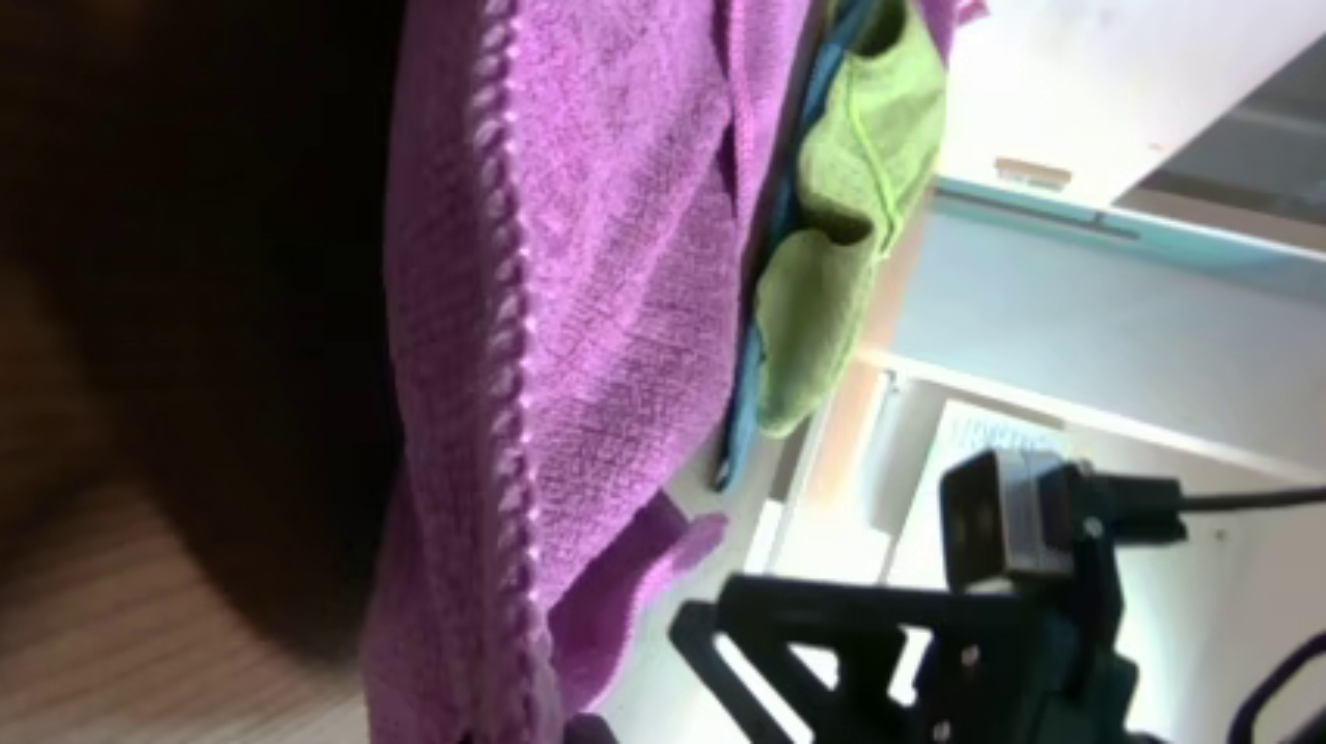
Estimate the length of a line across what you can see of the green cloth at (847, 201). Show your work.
True size: about 21.3 cm
Endpoints: (760, 395), (925, 29)
Apparent size = sqrt((925 - 760)^2 + (395 - 29)^2) = 401 px
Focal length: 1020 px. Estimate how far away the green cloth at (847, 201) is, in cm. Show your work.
Depth = focal length * true size / apparent size = 1020 * 21.3 / 401 = 54.2 cm
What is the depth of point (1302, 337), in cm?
279.6
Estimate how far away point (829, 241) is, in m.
0.48
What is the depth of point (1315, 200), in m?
1.87
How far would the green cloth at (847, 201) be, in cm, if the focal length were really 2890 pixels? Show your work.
Depth = focal length * true size / apparent size = 2890 * 21.3 / 401 = 153.5 cm
